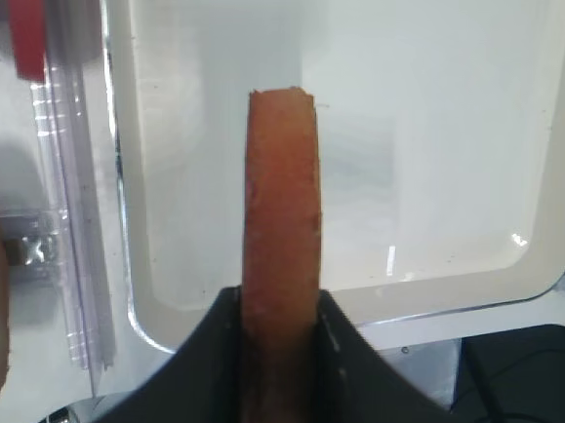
What's the distance from my viewpoint to the spot at pixel column 99, row 34 in cm? Tell me briefly. 20.5 cm from the camera.
What's the distance from my viewpoint to the spot at pixel column 325, row 396 in cm? Tell me briefly. 8.6 cm from the camera.
What's the distance from my viewpoint to the spot at pixel column 440, row 113 in cm? Tell me briefly. 25.9 cm from the camera.
What's the distance from my viewpoint to the spot at pixel column 366, row 305 in cm? Tell me briefly. 27.5 cm from the camera.
What's the distance from my viewpoint to the spot at pixel column 3, row 63 in cm? Tell me briefly. 20.1 cm from the camera.
What's the distance from my viewpoint to the spot at pixel column 2, row 314 in cm? Tell me briefly. 20.7 cm from the camera.
